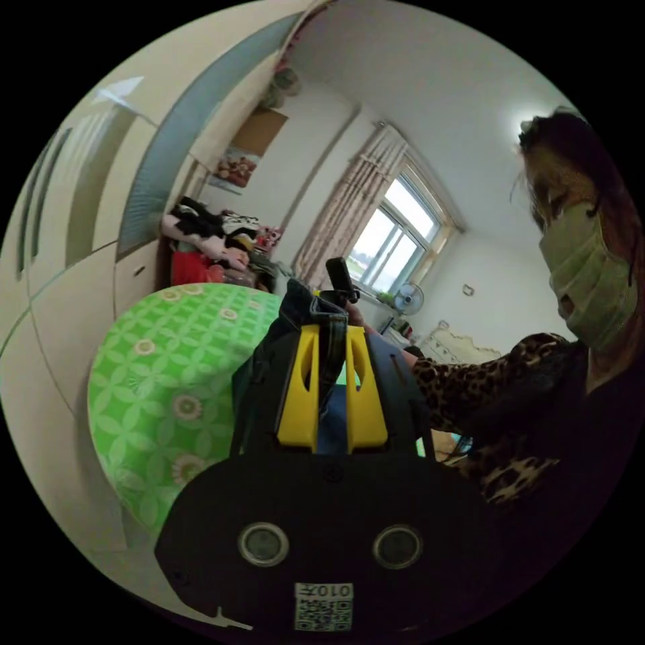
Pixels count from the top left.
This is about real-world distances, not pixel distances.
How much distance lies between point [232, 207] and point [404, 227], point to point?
8.2 ft
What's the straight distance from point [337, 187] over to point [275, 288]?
4.5 ft
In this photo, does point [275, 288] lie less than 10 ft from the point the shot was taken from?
Yep
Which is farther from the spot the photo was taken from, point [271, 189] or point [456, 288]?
Point [456, 288]
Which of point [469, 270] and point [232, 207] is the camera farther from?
Point [469, 270]
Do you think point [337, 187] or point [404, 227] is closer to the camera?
Point [337, 187]
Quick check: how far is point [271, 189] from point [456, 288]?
10.4 ft
